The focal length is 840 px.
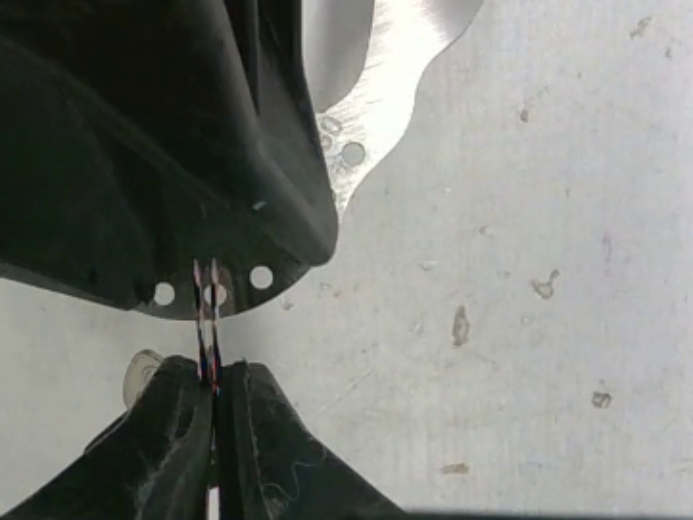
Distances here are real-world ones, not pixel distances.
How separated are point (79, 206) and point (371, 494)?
0.177 ft

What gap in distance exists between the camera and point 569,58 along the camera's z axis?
0.677 feet

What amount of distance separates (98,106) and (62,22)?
1.5cm

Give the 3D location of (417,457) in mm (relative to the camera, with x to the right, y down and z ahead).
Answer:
(19, 55, 235)

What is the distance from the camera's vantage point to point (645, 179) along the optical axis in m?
0.218

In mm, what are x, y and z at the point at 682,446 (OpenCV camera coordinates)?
(91, 51, 243)

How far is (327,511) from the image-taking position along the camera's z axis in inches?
3.13

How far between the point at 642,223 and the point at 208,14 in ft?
0.576

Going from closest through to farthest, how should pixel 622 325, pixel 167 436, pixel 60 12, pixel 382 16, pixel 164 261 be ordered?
pixel 60 12 → pixel 167 436 → pixel 164 261 → pixel 382 16 → pixel 622 325

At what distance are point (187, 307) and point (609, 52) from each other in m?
0.121

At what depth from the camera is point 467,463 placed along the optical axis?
9.33 inches

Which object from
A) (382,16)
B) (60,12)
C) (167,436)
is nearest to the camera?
(60,12)

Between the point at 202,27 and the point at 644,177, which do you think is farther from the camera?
the point at 644,177

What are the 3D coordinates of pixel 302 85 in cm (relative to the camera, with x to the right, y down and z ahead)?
(-0.7, -2.7, 13.1)

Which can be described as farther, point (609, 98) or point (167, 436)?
point (609, 98)

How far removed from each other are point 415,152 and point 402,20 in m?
0.032

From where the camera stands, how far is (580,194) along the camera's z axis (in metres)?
0.217

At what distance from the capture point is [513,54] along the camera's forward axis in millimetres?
205

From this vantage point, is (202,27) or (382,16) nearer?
(202,27)

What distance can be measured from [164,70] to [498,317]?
0.547 feet

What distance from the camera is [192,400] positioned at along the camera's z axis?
11.8 cm

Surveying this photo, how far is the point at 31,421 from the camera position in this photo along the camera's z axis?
219mm

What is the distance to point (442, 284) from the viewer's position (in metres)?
0.220
